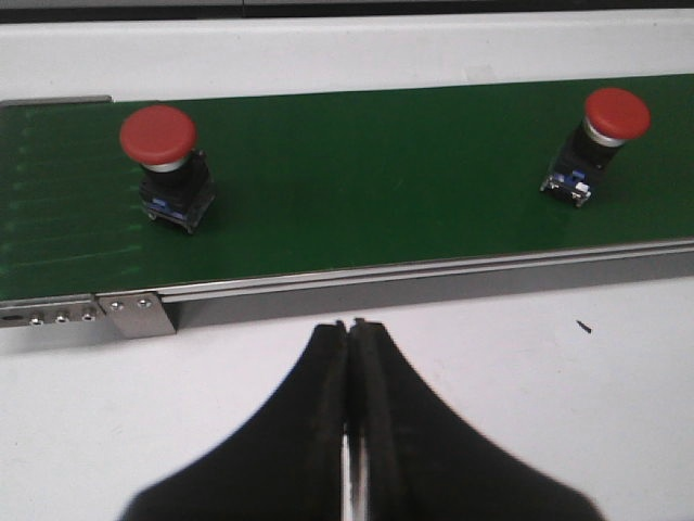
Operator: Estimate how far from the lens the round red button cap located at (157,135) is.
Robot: Around 28.1 cm
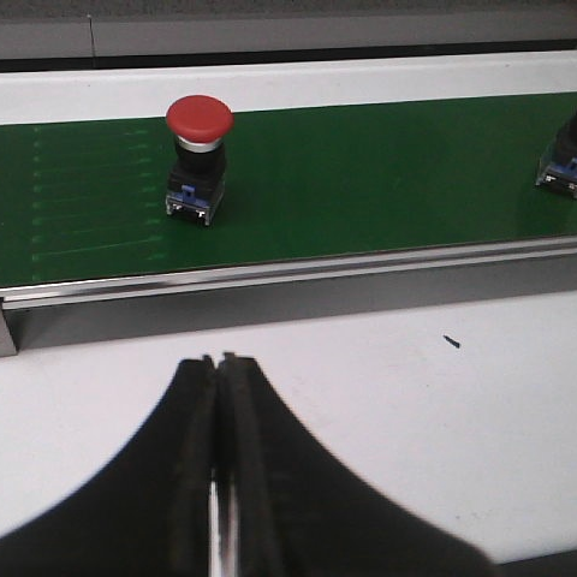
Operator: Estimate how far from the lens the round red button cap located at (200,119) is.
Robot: Around 33.6 cm
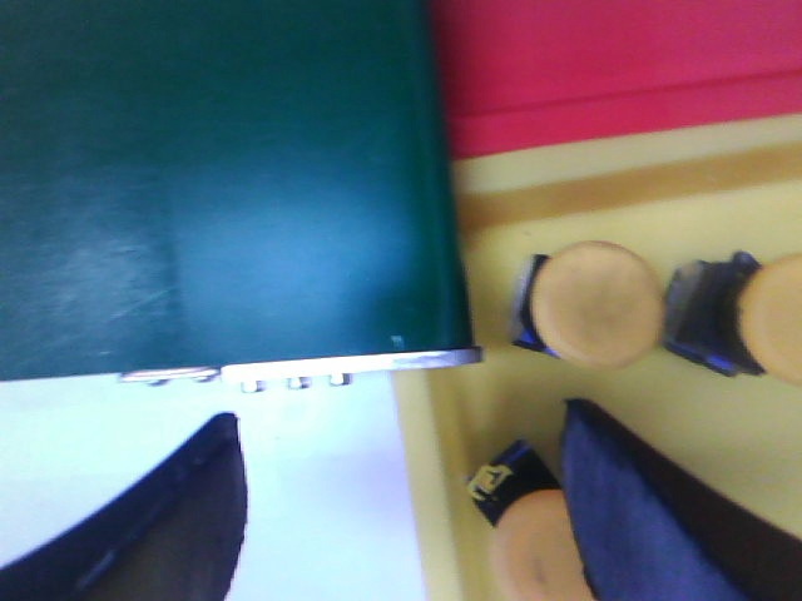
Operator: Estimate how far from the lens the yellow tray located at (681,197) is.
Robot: Around 25.8 cm
